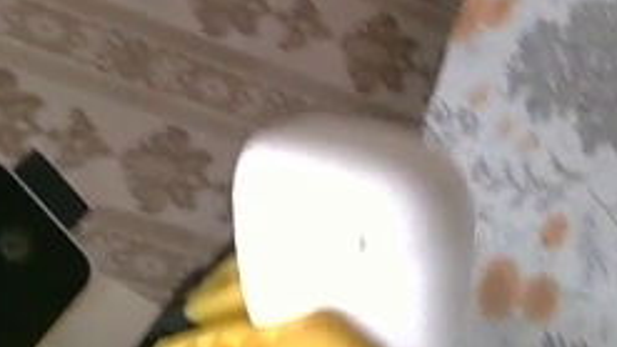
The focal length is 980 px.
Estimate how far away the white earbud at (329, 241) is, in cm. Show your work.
Actual span ≈ 4.3 cm
Endpoints: (235, 231), (471, 258)
Apparent span = √((471 - 235)² + (258 - 231)²) = 238 px
Depth = focal length × actual span / apparent span = 980 × 4.3 / 238 = 17.7 cm
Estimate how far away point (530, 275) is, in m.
0.570
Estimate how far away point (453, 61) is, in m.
0.730
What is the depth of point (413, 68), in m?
0.817
